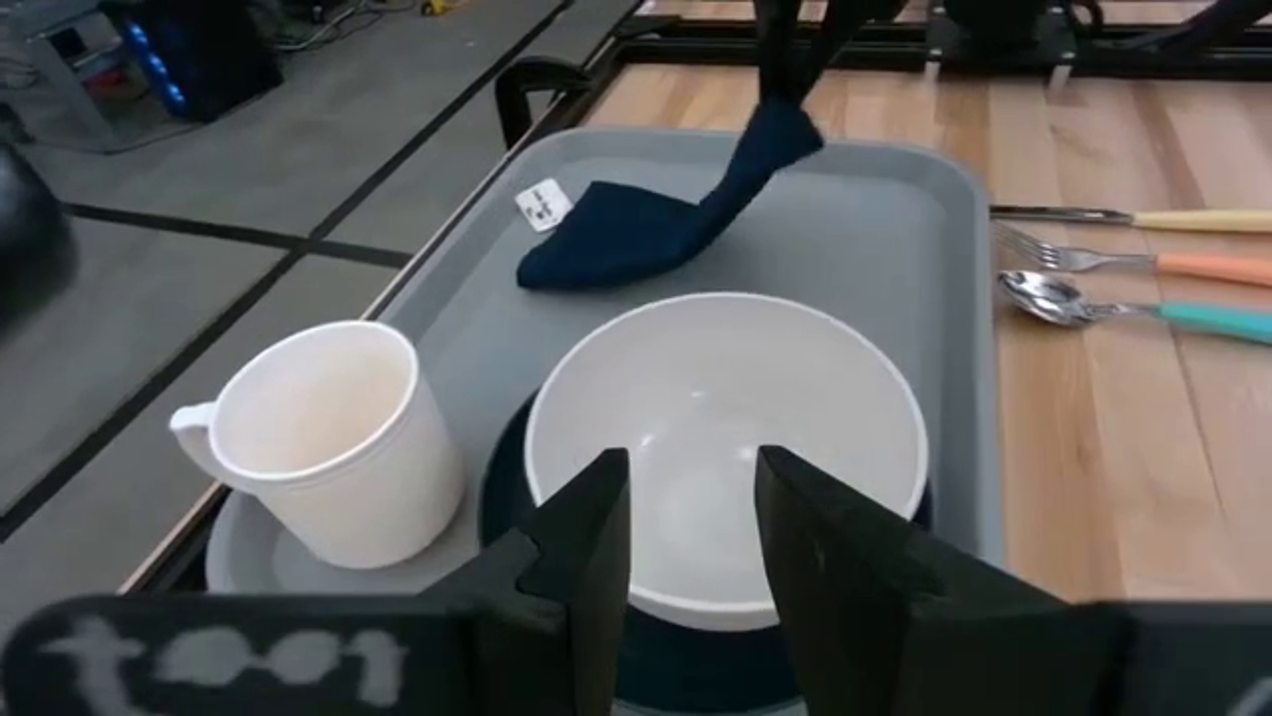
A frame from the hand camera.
the white mug near (320,436) major axis length	11.2 cm
the bowl near (718,374) / the spoon near (1036,291) distance	20.9 cm
measured depth of the bowl near (718,374)	30.7 cm
closer to viewer the white mug near (320,436) vs the fork near (1054,257)	the white mug
range to the spoon near (1036,291)	37.1 cm
